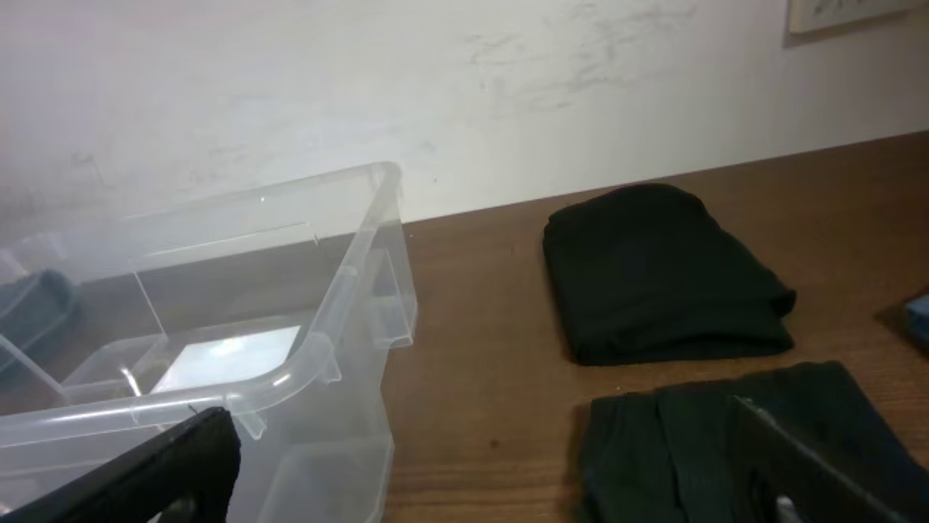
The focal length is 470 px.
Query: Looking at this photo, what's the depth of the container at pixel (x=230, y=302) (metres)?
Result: Its depth is about 0.485 m.
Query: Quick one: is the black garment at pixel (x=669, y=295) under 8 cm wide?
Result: no
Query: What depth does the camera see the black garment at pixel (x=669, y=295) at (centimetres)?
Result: Roughly 34.1 cm.
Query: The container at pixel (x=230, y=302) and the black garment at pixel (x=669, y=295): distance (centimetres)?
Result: Looks like 41.7 cm.
